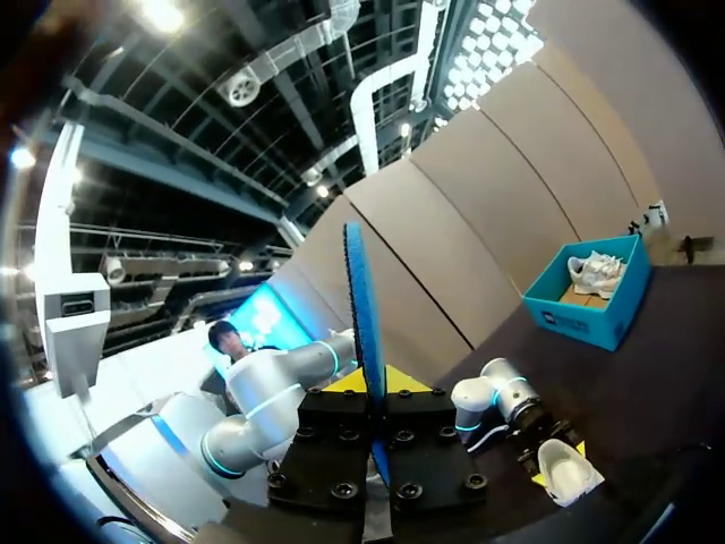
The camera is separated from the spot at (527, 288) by 1.89 metres.
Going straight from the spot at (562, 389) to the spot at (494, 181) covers 1.75 metres.
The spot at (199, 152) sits 2.95 metres from the camera.
